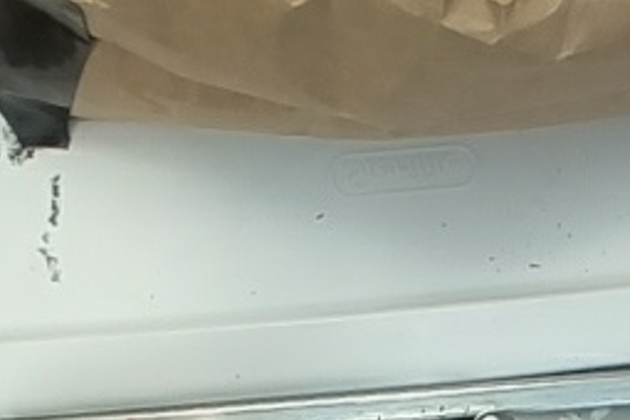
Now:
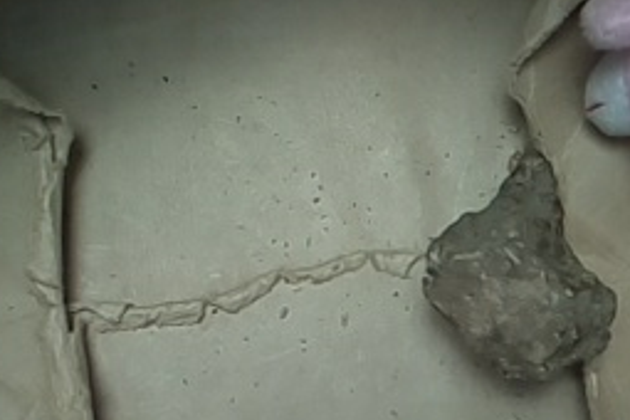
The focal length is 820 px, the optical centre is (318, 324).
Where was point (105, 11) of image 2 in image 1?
out of view
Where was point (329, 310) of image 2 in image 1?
out of view
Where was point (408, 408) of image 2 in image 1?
out of view
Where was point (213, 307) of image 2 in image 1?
out of view
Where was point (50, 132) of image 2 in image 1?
out of view
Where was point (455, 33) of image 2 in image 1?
out of view
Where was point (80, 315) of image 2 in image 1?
out of view
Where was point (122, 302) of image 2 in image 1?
out of view
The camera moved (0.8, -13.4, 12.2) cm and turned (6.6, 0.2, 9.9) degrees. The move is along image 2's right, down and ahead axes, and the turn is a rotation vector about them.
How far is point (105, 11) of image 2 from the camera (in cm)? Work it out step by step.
Same point in image 1: out of view, so can't triangulate
Depth ≈ 17.8 cm
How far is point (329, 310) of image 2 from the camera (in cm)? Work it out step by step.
Same point in image 1: out of view, so can't triangulate
Depth ≈ 17.7 cm
